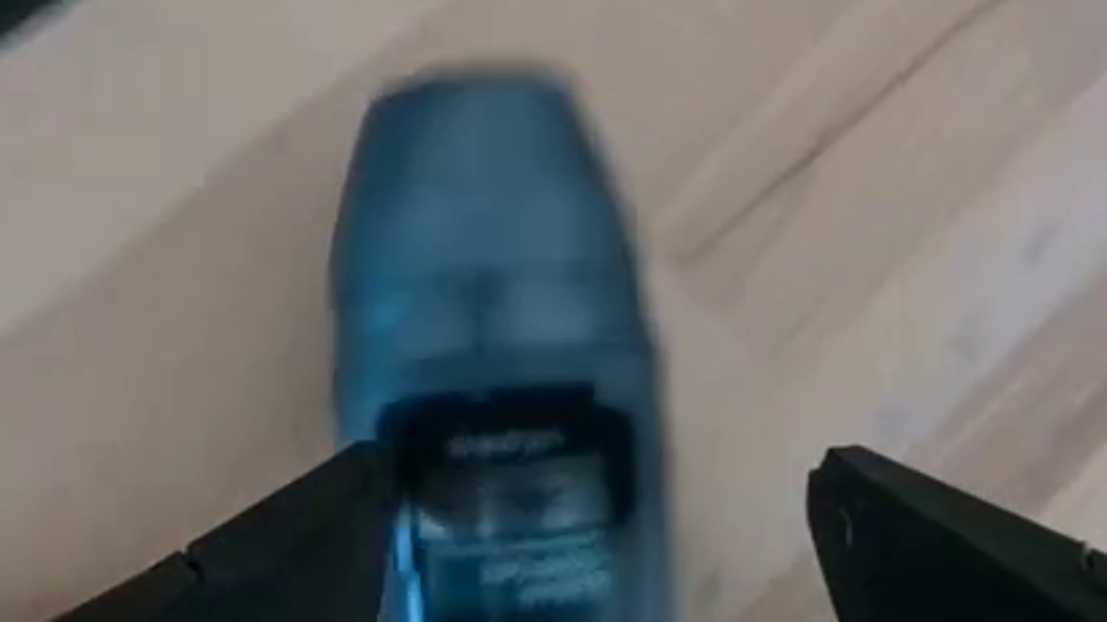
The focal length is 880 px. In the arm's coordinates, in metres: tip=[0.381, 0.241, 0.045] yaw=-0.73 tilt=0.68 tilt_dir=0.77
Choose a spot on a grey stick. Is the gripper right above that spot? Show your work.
Grey stick: at (503, 376)
Spot straight below the gripper: (596, 482)
Offset right in the image: about -0.012 m
Offset up in the image: about 0.012 m
Image right, in the arm's axes = (cos(yaw), sin(yaw)) = (cos(-0.73), sin(-0.73)) = (0.745, -0.667)
Image up, in the arm's axes = (-sin(yaw), cos(yaw)) = (0.667, 0.745)
Move = offset right * image right + offset up * image up = -0.012 * (0.745, -0.667) + 0.012 * (0.667, 0.745) = (-0.001, 0.017) m
Goal = tip + move = (0.381, 0.241) + (-0.001, 0.017) = (0.380, 0.258) m
Length of the move = sqrt((-0.001)^2 + 0.017^2) = 0.017 m
Lined up (within 0.02 m)? 0.017 < 0.02, so yes
